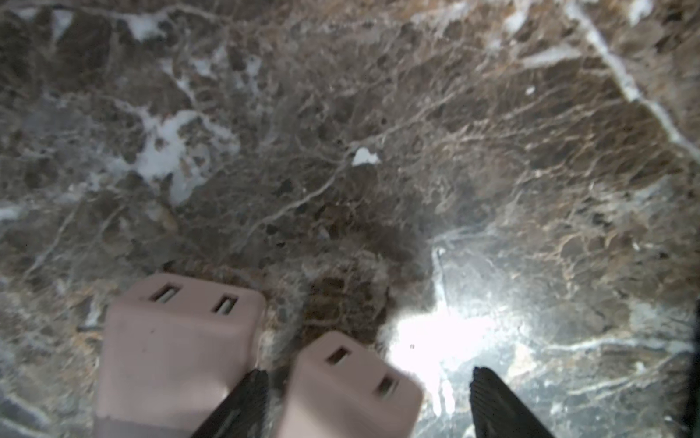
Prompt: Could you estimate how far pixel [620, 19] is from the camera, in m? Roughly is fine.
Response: Approximately 0.09 m

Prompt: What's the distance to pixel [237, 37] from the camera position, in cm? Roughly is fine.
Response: Approximately 9 cm

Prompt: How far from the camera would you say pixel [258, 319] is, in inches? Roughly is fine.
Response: Approximately 4 in

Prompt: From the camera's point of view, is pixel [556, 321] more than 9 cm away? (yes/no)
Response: Yes

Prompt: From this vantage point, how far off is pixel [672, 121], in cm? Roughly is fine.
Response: Approximately 10 cm

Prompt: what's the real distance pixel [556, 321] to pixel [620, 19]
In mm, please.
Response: Approximately 102 mm

